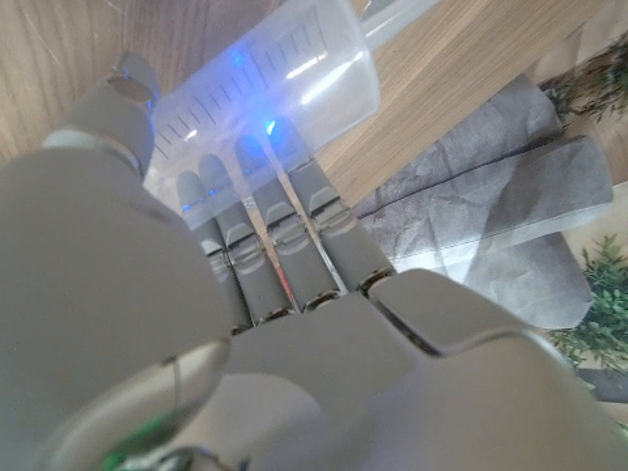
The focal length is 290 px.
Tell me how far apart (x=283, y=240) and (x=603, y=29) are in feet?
1.334

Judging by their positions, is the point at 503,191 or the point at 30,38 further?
the point at 503,191

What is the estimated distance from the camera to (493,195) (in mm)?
431

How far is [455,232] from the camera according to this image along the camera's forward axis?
47.3 centimetres

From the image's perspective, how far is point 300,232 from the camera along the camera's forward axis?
4.58 inches

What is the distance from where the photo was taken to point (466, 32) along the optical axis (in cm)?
27.4

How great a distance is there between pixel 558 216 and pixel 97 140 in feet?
1.408

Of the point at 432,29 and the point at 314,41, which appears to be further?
the point at 432,29

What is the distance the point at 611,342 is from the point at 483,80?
277mm

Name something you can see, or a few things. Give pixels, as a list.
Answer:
- clear barrel (276, 90)

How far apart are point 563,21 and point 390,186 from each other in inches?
10.03

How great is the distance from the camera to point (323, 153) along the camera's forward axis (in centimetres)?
35.5

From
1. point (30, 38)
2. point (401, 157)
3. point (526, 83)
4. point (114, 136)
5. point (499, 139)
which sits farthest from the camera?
point (401, 157)

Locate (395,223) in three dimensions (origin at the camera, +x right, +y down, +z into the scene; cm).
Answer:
(13.4, -1.9, 52.8)

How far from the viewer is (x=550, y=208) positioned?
366mm

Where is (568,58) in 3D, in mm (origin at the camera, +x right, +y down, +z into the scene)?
(260, -169, 355)

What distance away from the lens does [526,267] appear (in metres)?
0.396

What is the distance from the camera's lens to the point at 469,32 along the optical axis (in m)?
0.276
